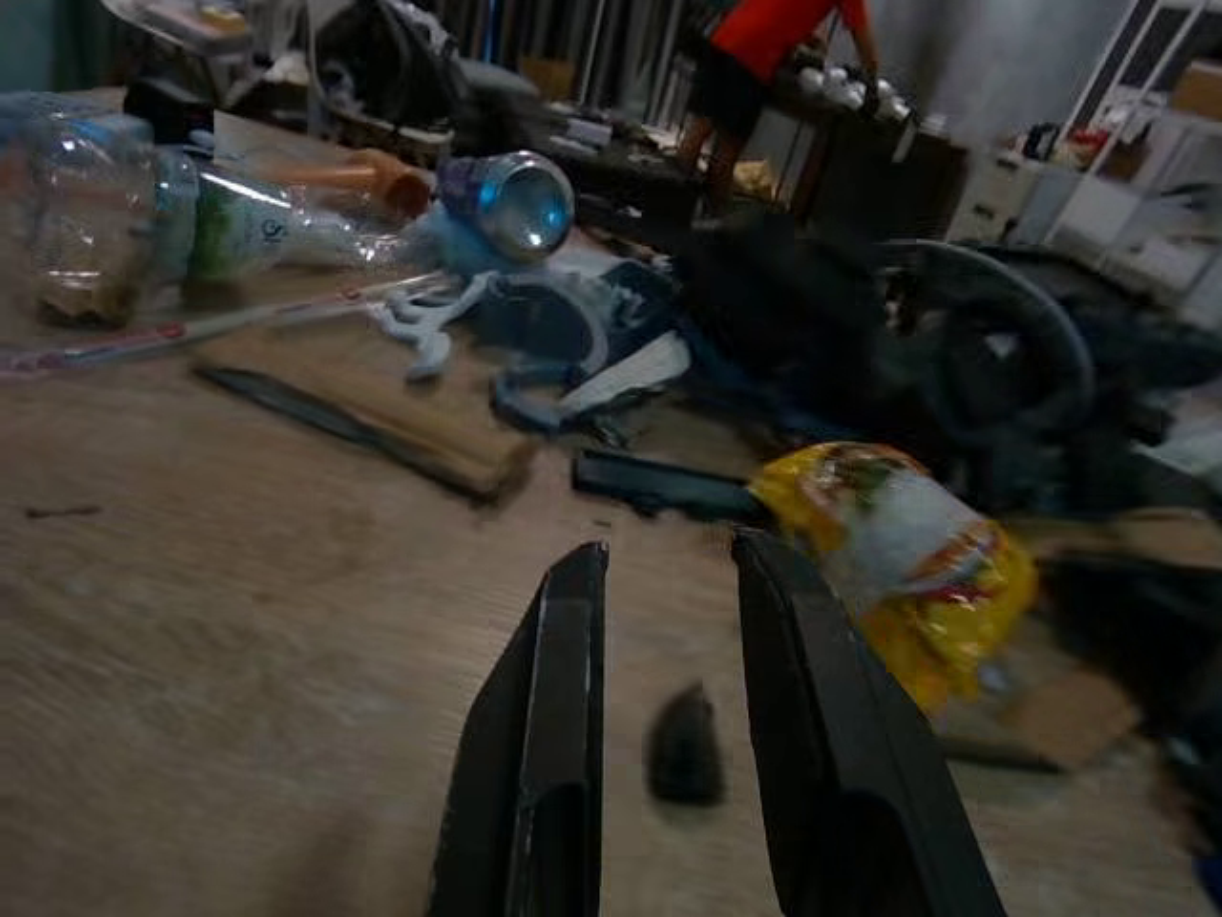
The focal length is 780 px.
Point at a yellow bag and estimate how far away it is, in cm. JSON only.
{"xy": [900, 556], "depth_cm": 25.1}
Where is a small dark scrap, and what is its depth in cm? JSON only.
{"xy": [680, 747], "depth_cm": 21.0}
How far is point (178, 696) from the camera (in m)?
0.185
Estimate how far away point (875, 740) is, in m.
0.070
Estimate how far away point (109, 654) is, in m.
0.190
